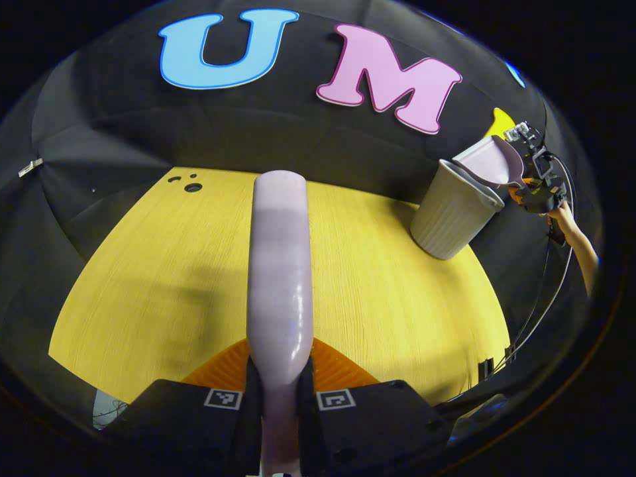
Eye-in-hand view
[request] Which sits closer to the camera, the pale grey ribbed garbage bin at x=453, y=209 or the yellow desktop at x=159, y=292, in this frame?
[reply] The yellow desktop is closer.
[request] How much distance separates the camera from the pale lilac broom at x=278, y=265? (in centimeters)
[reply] Roughly 11.9 centimeters.
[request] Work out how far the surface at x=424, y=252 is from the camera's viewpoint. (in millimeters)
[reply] The surface at x=424, y=252 sits about 548 millimeters away.
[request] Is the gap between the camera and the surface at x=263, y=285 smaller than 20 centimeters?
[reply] Yes.
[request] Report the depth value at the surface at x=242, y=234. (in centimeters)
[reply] It's about 42.1 centimeters away.
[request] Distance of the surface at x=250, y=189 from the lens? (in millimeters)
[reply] Estimated at 544 millimeters.
